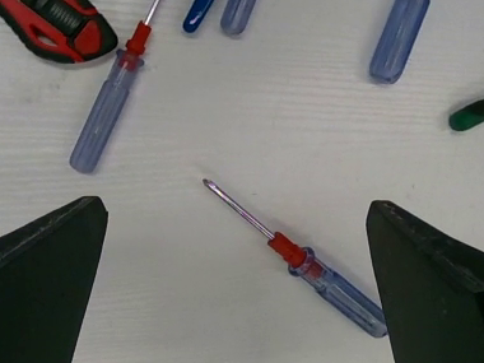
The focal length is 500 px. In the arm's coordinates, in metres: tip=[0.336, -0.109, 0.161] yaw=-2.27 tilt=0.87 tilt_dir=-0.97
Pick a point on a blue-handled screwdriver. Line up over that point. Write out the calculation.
Blue-handled screwdriver: at (317, 277)
Spot straight below the gripper: (172, 168)
Gap right in the image ≈ 0.085 m
Gap up in the image ≈ -0.067 m
Image right, in the arm's axes = (cos(yaw), sin(yaw)) = (cos(-2.27), sin(-2.27)) = (-0.644, -0.765)
Image up, in the arm's axes = (-sin(yaw), cos(yaw)) = (0.765, -0.644)
Move = gap right · image right + gap up · image up = 0.085 · (-0.644, -0.765) + (-0.067) · (0.765, -0.644) = (-0.106, -0.022) m
Target = tip + move = (0.336, -0.109) + (-0.106, -0.022) = (0.230, -0.131) m
Length of the move = √((-0.106)² + (-0.022)²) = 0.108 m
Already lined up (within 0.02 m)? 0.108 ≥ 0.02, so no
